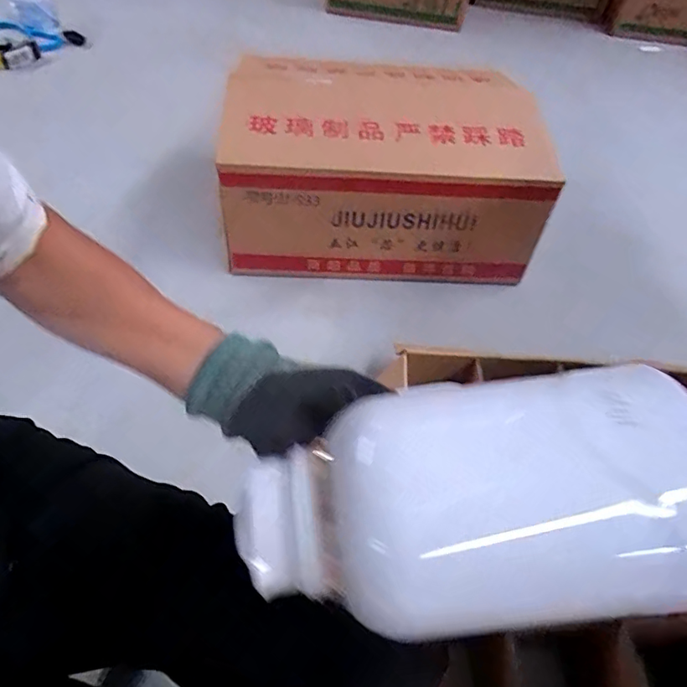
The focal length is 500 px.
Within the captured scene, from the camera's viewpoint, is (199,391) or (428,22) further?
(428,22)

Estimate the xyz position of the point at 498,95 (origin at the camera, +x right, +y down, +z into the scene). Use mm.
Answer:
(387, -618, 1242)

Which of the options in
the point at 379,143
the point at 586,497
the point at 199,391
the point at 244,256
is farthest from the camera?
the point at 244,256

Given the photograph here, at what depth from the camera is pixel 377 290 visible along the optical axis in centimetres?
115.9

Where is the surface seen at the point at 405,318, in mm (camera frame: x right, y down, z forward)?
(144, -58, 1169)

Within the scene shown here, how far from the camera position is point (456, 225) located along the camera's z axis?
3.414ft

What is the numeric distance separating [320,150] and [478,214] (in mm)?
347

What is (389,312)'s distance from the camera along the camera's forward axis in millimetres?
1164

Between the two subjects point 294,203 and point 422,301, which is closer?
point 294,203

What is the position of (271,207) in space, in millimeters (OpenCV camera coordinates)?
(-147, -276, 1012)

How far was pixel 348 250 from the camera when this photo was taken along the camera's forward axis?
1.085 metres

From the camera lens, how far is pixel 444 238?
1068 mm

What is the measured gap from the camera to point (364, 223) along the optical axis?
3.396 ft

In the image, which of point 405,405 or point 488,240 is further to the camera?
point 488,240

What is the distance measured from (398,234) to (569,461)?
2.866 ft

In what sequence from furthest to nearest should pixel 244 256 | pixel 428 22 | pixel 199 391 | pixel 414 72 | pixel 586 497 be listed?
pixel 428 22 > pixel 414 72 > pixel 244 256 > pixel 199 391 > pixel 586 497

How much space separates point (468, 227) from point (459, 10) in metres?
1.999

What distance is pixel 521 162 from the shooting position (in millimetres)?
1005

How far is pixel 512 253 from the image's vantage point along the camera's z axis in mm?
1113

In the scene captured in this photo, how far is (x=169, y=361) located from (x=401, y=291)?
0.884 metres

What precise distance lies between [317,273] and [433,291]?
274mm

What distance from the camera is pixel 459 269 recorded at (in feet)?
3.719

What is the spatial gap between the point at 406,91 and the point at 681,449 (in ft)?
4.278
